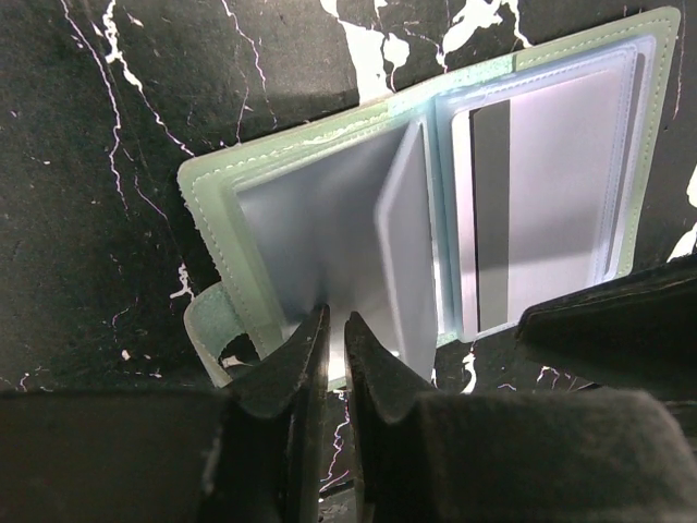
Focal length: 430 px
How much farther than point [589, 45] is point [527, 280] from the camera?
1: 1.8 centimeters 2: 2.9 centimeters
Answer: 2: 2.9 centimeters
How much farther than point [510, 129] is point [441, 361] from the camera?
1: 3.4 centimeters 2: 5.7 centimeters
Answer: 2: 5.7 centimeters
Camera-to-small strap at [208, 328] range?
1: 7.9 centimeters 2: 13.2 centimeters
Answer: 2: 13.2 centimeters
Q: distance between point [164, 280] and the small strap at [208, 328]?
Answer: 2.0 centimeters
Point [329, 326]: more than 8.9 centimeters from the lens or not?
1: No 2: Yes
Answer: 2: Yes
